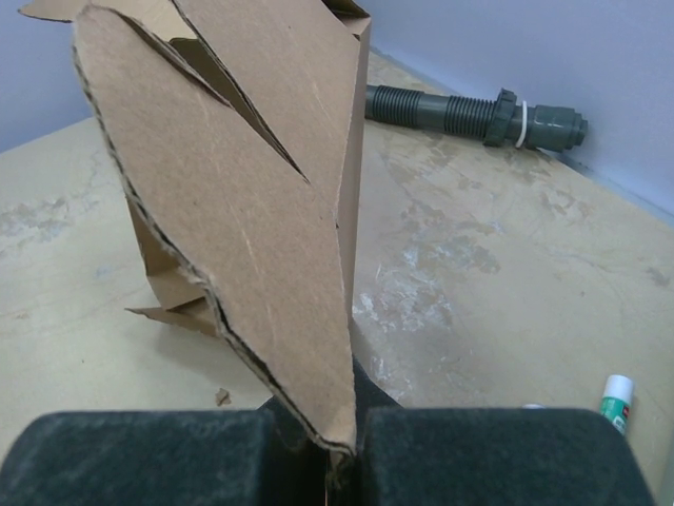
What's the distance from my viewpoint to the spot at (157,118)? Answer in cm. 6.5 cm
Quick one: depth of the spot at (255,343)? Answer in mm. 64 mm
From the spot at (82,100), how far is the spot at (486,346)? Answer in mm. 702 mm
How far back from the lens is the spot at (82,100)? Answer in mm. 723 mm
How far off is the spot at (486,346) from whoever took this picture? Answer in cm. 40.9 cm
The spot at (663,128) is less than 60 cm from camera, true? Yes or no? yes
